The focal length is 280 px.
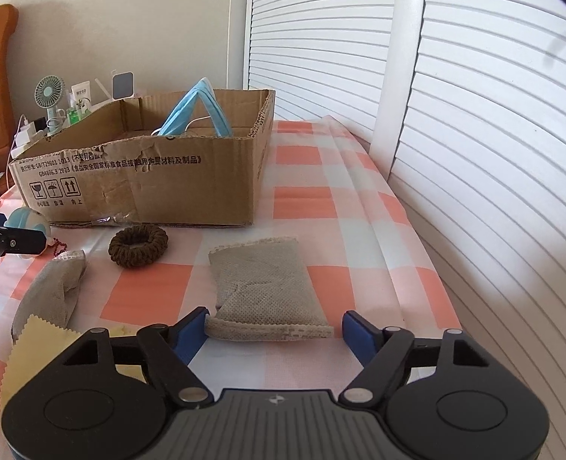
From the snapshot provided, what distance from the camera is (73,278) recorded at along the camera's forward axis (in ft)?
0.506

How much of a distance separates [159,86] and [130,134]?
63.0cm

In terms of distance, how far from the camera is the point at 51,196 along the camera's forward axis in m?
0.197

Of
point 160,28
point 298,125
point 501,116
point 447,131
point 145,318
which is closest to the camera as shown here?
point 145,318

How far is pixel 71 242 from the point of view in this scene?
0.204 meters

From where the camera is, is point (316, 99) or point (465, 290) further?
point (316, 99)

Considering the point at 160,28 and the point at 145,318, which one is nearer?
the point at 145,318

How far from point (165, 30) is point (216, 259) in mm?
981

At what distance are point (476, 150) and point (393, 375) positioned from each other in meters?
0.280

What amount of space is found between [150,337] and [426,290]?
179mm

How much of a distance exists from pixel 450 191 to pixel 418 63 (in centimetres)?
16.5

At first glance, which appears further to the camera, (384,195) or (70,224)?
(384,195)

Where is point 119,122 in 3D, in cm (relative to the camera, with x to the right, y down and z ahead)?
(-26.3, -17.9, 37.6)

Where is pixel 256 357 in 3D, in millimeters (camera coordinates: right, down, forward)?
(-14, 68, 140)

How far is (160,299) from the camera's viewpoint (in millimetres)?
169

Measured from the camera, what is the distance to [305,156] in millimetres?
349

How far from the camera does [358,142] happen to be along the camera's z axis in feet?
1.408

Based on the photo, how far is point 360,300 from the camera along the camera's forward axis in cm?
17.4

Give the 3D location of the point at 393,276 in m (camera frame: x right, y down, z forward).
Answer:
(0.081, 0.033, 0.192)

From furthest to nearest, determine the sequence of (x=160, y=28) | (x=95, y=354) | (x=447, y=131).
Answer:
(x=160, y=28) > (x=447, y=131) > (x=95, y=354)

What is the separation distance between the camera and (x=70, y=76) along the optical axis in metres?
0.660

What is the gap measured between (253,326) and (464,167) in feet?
0.911

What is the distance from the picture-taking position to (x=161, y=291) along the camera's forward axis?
6.84 inches
